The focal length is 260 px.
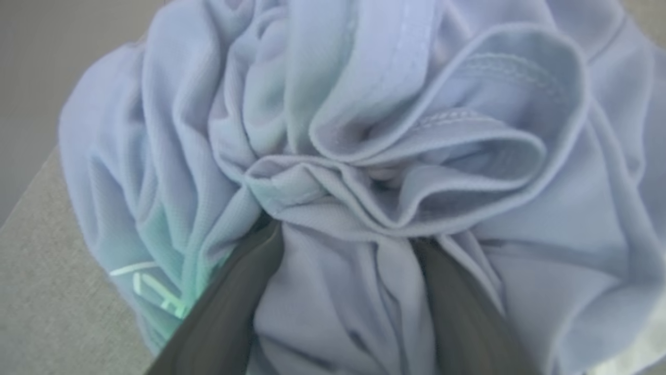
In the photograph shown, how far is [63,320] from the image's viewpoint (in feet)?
0.363

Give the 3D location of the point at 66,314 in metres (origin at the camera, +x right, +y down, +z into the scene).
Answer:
(-0.124, 0.065, 0.110)

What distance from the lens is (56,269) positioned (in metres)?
0.114

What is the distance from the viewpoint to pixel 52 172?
0.400ft

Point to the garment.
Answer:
(364, 129)

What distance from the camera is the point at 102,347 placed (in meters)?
0.106

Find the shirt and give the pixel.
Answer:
(114,153)

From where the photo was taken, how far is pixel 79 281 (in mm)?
110

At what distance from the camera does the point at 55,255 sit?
0.375ft

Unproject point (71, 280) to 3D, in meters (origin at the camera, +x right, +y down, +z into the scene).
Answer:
(-0.122, 0.048, 0.111)

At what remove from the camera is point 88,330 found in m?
0.108

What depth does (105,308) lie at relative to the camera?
0.107 meters
